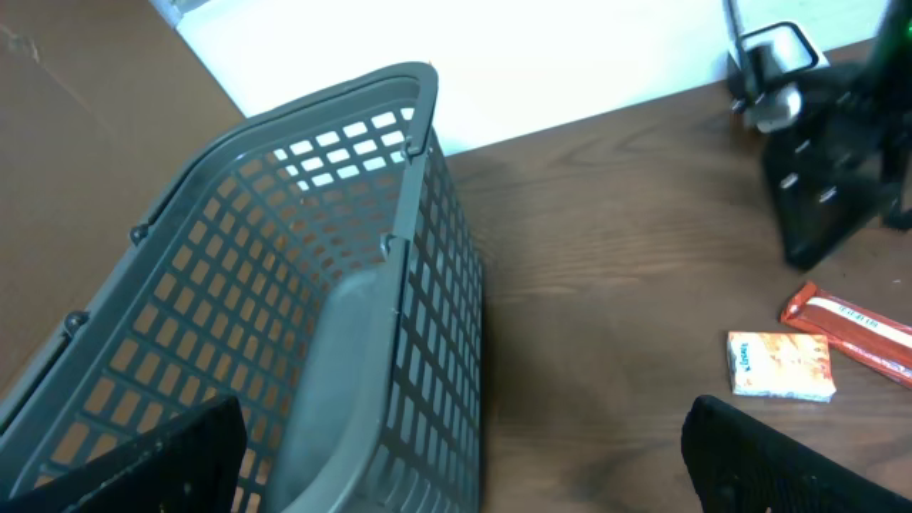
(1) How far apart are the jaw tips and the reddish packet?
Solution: 0.447 meters
